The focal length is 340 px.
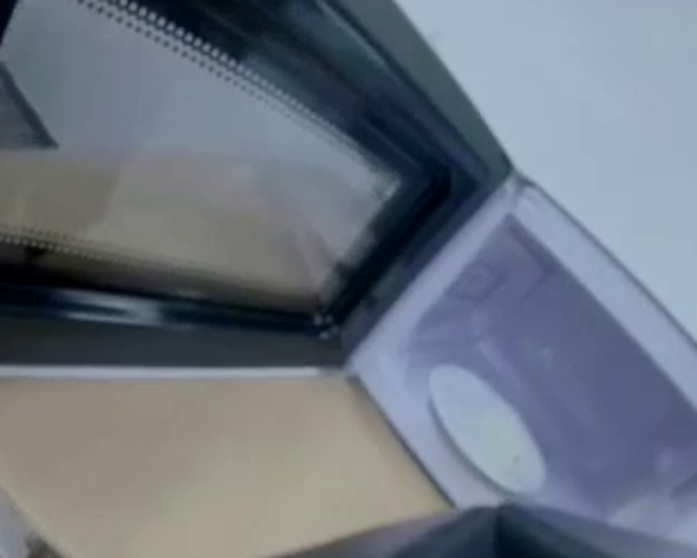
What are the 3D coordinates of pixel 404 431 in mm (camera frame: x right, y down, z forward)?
(43, 134, 285)

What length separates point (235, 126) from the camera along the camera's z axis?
0.162m

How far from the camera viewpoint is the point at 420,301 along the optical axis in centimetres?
30.1

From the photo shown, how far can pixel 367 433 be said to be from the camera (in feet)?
0.941

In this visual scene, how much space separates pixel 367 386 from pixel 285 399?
3.22 inches

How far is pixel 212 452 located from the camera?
0.674ft

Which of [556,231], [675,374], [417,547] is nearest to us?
[417,547]

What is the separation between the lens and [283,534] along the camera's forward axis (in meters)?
0.181

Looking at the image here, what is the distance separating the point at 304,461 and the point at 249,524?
0.063 metres

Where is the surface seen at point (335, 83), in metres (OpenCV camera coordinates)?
(-0.010, -0.090, 0.159)

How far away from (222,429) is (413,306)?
0.583ft

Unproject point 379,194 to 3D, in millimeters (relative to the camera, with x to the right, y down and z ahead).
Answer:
(18, -54, 227)

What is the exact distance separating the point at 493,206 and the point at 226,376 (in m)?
0.235

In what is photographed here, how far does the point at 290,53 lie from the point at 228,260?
0.116 metres

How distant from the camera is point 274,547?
171 millimetres

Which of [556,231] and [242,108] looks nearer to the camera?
[242,108]

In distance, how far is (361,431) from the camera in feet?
0.935

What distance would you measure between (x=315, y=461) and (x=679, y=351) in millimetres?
270

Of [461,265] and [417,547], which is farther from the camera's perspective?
[461,265]

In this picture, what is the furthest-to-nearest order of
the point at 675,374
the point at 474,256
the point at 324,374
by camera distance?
the point at 324,374
the point at 474,256
the point at 675,374

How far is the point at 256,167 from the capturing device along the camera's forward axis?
181 mm

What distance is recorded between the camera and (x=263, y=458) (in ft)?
0.719

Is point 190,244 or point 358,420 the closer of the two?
point 190,244
